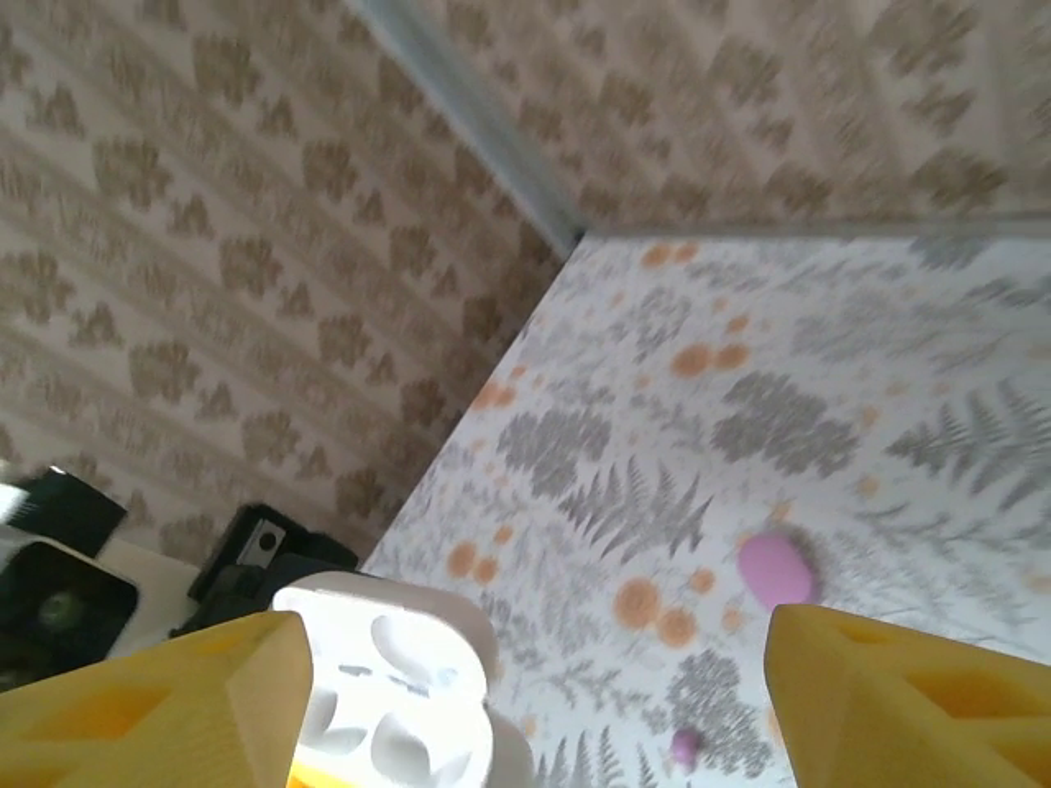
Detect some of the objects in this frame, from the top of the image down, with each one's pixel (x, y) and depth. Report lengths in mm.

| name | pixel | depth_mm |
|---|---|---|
| black plastic device | [258, 534] | 205 |
| pink oval object | [771, 565] | 433 |
| black plastic device | [61, 613] | 150 |
| white plastic tray | [398, 698] | 135 |
| small purple object | [685, 749] | 413 |

